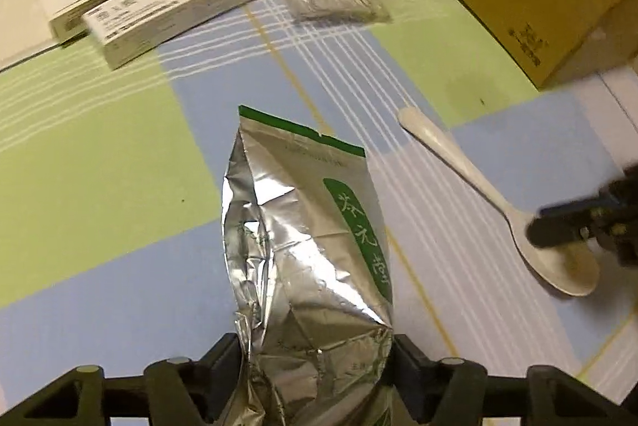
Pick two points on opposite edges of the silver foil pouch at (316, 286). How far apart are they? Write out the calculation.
Physical span ≈ 5.3 cm
Edge pixels: (231, 284), (391, 288)
Apparent span = √((391 − 231)² + (288 − 284)²) = 160 px
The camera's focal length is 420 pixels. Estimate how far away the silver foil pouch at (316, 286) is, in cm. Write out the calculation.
Depth = focal length × physical span / apparent span = 420 × 5.3 / 160 = 13.9 cm
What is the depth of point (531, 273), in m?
0.225
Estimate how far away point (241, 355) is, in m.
0.131
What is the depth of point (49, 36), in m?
0.224
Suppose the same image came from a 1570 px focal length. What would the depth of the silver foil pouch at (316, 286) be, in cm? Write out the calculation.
Depth = focal length × physical span / apparent span = 1570 × 5.3 / 160 = 52.0 cm
